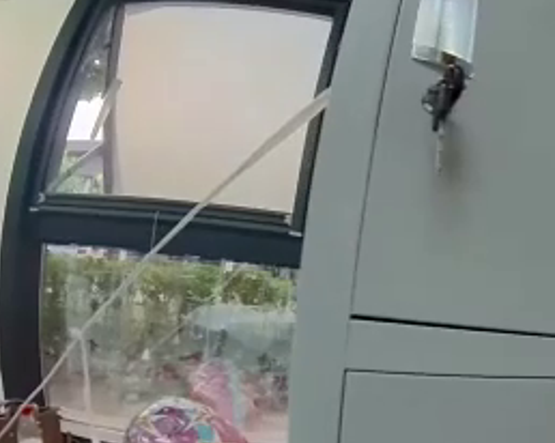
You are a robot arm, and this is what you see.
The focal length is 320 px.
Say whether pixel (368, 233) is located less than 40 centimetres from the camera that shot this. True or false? True
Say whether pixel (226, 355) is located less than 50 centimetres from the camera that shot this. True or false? False
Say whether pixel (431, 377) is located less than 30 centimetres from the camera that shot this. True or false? True
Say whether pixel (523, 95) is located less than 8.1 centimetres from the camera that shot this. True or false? False
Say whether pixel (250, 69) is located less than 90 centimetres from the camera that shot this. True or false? False
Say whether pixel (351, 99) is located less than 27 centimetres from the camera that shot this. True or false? True
